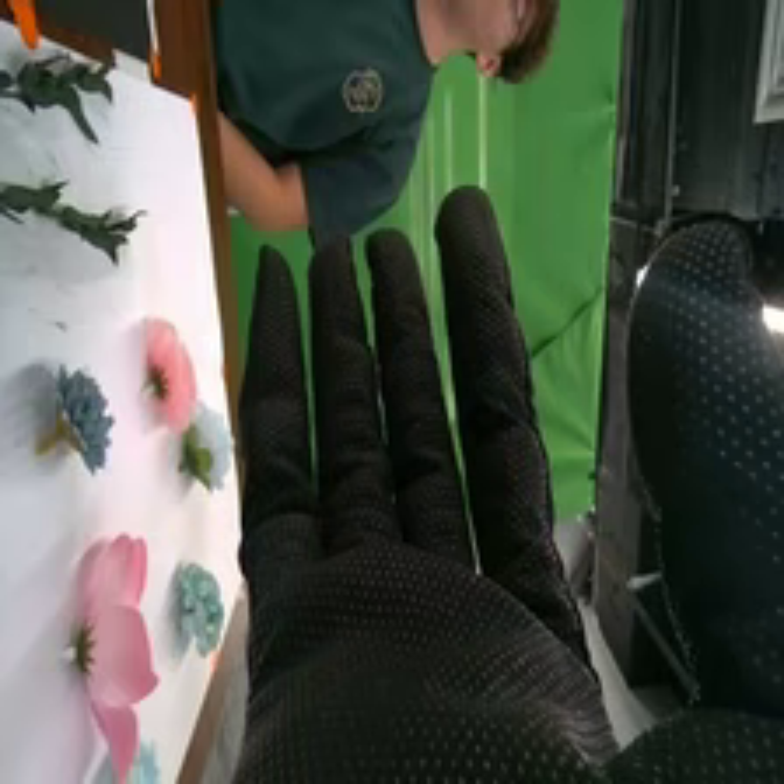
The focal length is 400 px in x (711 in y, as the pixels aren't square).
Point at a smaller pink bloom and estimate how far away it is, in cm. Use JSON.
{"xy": [173, 372], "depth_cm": 28.0}
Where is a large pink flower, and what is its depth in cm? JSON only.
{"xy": [117, 645], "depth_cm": 20.4}
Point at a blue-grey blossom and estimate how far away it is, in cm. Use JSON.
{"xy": [82, 418], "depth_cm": 19.3}
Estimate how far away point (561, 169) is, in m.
1.255
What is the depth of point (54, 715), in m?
0.196
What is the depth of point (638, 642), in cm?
265.0
